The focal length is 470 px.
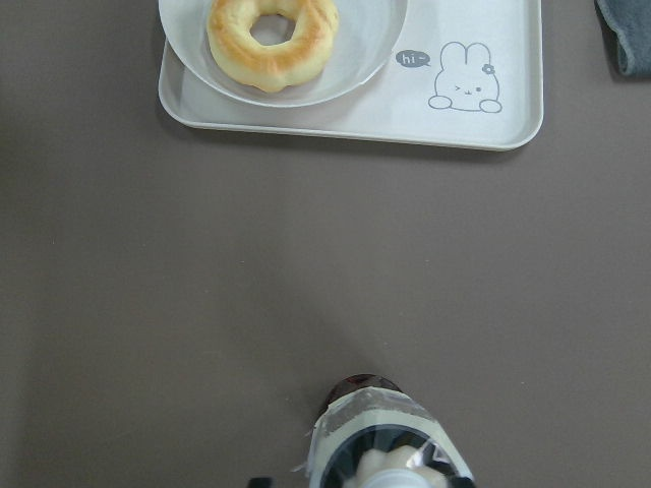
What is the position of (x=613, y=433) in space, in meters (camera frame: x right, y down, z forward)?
(0.207, 0.135, 0.339)

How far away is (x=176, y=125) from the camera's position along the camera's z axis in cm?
38.3

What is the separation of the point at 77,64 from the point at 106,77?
28 millimetres

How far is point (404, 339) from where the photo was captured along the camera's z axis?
13.83 inches

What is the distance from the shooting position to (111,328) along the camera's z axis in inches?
13.82

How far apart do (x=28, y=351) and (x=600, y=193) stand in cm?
45.3

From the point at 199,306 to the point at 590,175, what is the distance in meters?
0.323

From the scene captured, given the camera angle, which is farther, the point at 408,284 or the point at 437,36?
the point at 437,36

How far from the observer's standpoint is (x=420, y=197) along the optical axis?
0.373 metres

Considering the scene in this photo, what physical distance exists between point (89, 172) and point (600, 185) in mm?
407

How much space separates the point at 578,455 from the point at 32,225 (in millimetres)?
441

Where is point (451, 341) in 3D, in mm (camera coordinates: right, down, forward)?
(93, 70, 351)

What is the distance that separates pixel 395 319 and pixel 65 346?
0.244 meters

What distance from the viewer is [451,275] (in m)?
0.361

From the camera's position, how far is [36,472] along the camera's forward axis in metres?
0.330

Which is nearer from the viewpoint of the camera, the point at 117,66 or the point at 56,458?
the point at 56,458

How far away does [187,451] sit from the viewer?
33.4 centimetres

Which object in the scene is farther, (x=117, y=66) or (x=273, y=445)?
(x=117, y=66)

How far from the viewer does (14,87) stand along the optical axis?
15.31 inches

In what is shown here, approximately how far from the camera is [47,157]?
0.377m

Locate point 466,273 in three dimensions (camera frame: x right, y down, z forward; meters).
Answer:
(0.107, 0.021, 0.361)
